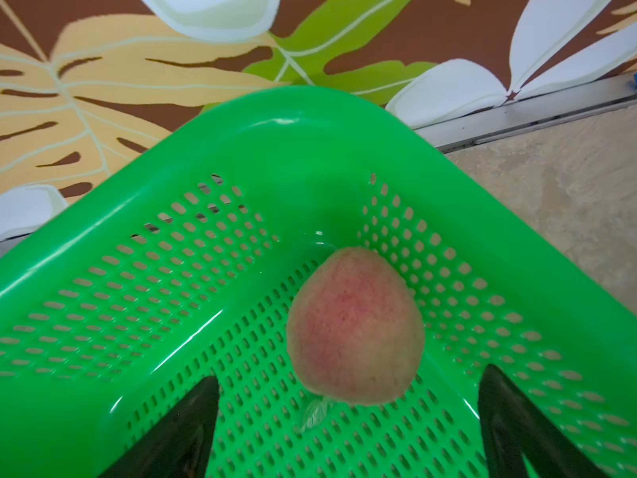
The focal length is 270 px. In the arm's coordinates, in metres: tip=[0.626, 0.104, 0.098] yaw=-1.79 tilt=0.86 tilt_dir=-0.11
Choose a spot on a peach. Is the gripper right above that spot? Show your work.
Peach: pixel (355, 331)
Where the gripper would land: (334, 387)
Gap right in the image ~ 0.009 m
Gap up in the image ~ 0.019 m
Image right, in the arm's axes = (cos(yaw), sin(yaw)) = (cos(-1.79), sin(-1.79)) = (-0.217, -0.976)
Image up, in the arm's axes = (-sin(yaw), cos(yaw)) = (0.976, -0.217)
Move = gap right * image right + gap up * image up = 0.009 * (-0.217, -0.976) + 0.019 * (0.976, -0.217) = (0.017, -0.013) m
Target = tip + move = (0.626, 0.104) + (0.017, -0.013) = (0.643, 0.091) m
Distance to move = sqrt(0.017**2 + (-0.013)**2) = 0.021 m
Lined up (within 0.02 m)? 0.021 >= 0.02, so no
